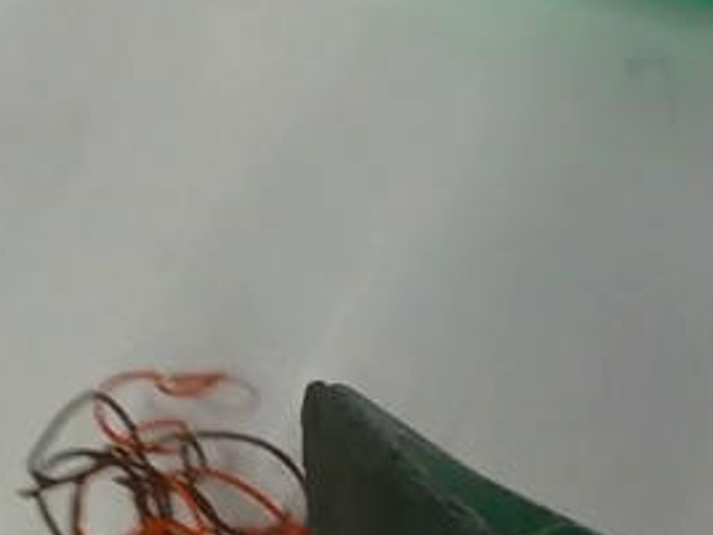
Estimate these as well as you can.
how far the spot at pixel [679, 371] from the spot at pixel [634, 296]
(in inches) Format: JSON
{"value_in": 0.8}

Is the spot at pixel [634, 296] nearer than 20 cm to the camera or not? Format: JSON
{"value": false}

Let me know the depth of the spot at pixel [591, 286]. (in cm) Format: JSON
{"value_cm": 29.4}

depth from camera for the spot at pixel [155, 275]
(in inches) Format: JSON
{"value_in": 12.6}

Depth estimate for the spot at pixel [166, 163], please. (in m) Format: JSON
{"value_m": 0.329}

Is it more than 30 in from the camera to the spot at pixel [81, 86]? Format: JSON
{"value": false}

